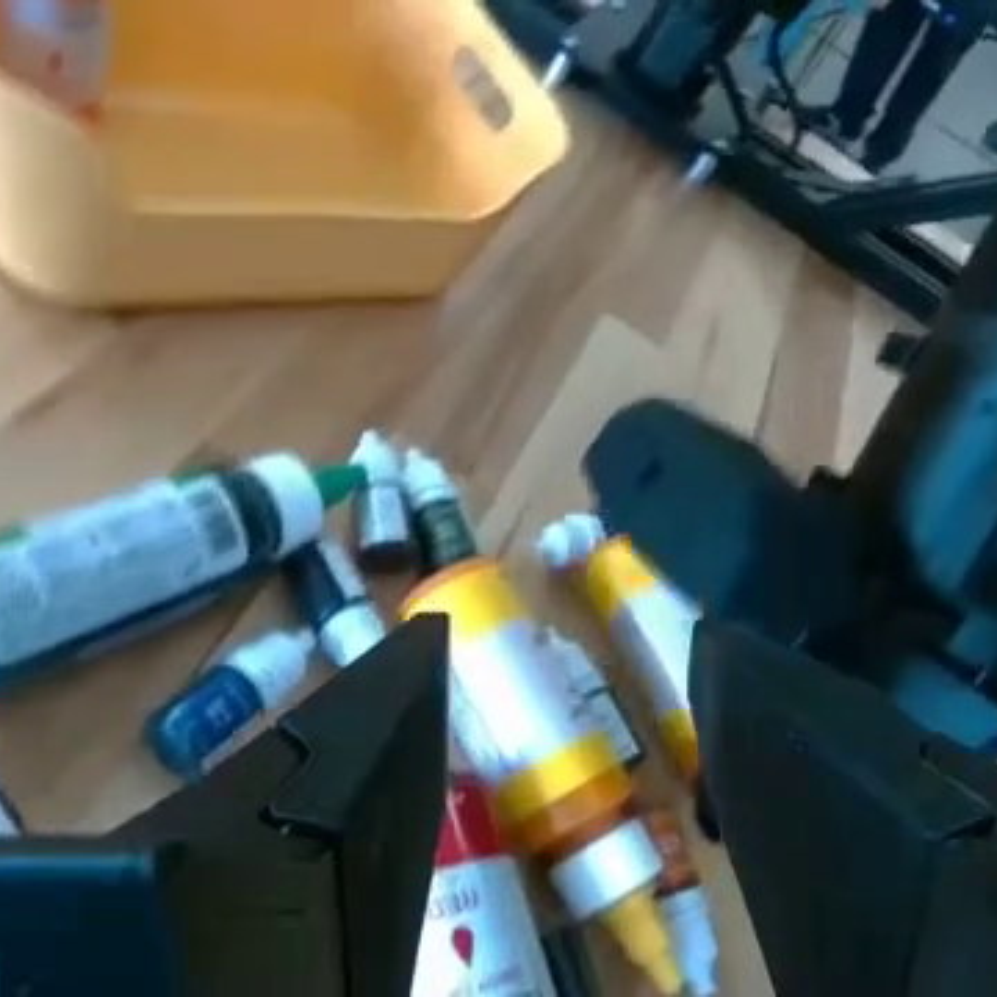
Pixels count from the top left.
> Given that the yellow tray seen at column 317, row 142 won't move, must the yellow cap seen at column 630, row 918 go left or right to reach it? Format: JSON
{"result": "left"}
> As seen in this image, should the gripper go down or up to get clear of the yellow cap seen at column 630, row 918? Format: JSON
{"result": "up"}
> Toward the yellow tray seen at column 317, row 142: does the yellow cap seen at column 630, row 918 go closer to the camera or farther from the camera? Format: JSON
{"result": "farther"}
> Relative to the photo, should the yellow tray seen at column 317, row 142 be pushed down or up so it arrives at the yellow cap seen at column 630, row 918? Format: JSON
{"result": "down"}
